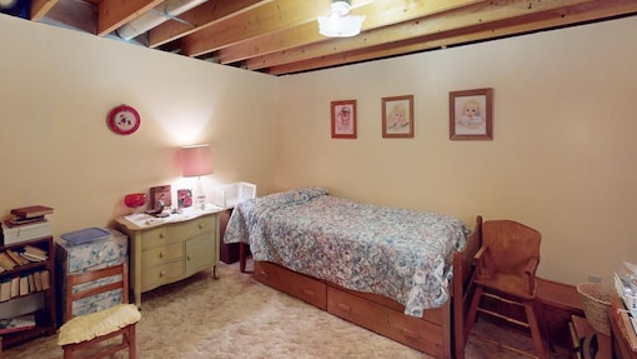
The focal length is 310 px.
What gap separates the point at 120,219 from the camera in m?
3.11

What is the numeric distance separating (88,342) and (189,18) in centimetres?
245

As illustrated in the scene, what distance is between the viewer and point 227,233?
3.57 metres

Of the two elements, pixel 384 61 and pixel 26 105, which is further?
pixel 384 61

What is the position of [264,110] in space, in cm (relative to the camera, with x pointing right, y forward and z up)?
(-78, 451, 100)

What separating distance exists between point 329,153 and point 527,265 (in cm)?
257

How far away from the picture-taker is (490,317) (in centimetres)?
267

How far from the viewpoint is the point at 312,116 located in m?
4.31

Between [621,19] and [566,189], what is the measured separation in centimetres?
137

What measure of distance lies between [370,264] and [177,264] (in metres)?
1.89

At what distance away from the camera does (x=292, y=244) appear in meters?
2.95

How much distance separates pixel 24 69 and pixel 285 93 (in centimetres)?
278

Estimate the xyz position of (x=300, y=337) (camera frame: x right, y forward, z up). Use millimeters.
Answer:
(-136, 2504, -1224)

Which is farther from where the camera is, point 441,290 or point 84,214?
point 84,214

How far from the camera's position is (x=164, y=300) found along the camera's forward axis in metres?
3.06

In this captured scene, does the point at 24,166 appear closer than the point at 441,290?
No

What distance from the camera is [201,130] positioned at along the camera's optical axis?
377 centimetres

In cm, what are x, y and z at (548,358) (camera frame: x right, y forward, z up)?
(159, 215, -122)

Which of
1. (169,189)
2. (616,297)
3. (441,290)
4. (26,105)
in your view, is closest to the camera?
(616,297)

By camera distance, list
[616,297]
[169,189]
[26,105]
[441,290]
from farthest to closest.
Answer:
[169,189], [26,105], [441,290], [616,297]

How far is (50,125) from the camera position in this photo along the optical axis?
2.70 meters

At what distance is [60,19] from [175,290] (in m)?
2.66

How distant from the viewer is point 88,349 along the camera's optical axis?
2388 mm
